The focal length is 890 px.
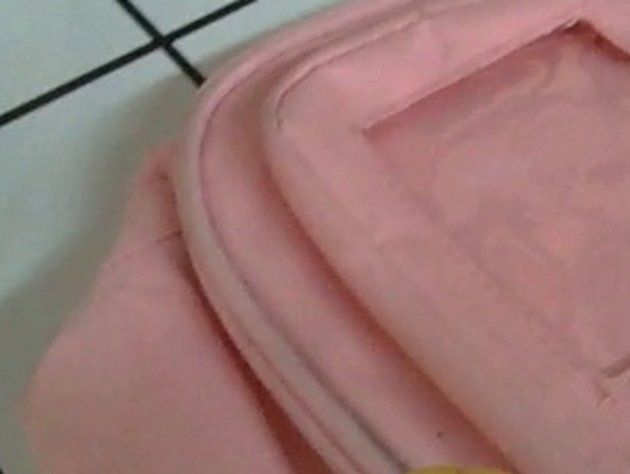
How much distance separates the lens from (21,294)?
0.22 meters

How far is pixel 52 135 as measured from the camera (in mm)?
249

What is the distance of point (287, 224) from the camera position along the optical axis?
0.19m

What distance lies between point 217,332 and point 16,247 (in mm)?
70

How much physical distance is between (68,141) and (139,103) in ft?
0.07

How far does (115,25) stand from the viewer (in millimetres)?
271

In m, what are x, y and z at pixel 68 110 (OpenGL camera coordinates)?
(-0.067, 0.035, -0.253)

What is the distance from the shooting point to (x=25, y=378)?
8.35 inches

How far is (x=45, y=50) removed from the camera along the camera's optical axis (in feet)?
0.87

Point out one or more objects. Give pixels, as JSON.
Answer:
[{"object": "see-through window", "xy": [586, 193]}]

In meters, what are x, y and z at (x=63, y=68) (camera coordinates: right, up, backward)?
(-0.071, 0.048, -0.261)

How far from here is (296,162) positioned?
0.632 feet

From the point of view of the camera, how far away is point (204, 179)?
0.649 ft
